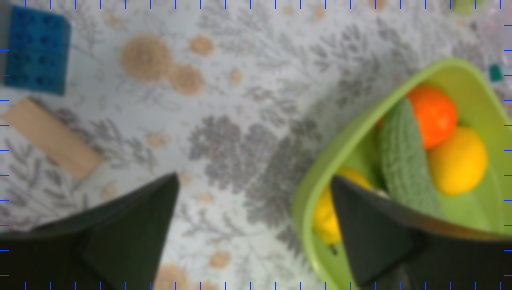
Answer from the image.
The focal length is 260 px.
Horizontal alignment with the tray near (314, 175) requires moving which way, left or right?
Right
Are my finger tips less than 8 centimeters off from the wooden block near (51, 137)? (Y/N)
N
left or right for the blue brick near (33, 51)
Left
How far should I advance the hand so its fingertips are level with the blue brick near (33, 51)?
Roughly 10.7 centimeters
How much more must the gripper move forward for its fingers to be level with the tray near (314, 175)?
Roughly 4.9 centimeters
